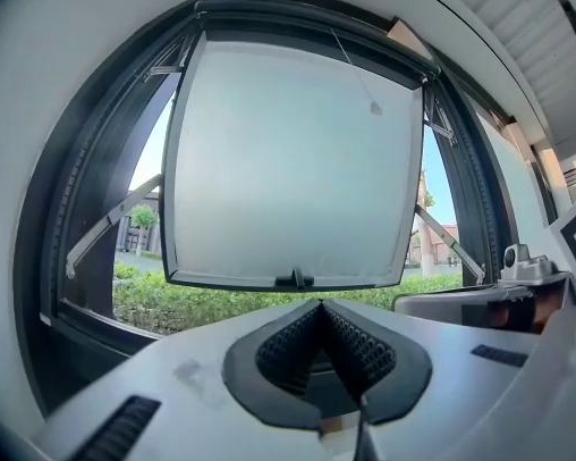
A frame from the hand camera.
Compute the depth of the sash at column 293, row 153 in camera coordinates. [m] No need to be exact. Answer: It's roughly 0.45 metres from the lens.
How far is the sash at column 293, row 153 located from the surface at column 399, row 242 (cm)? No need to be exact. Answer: My estimate is 47 centimetres.
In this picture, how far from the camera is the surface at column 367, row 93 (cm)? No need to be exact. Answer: The camera is 41 centimetres from the surface at column 367, row 93.
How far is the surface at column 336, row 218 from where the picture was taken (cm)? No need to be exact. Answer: About 50 centimetres.
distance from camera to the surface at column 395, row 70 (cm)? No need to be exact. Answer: 36 centimetres from the camera.
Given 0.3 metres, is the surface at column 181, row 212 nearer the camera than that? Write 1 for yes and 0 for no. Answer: 0
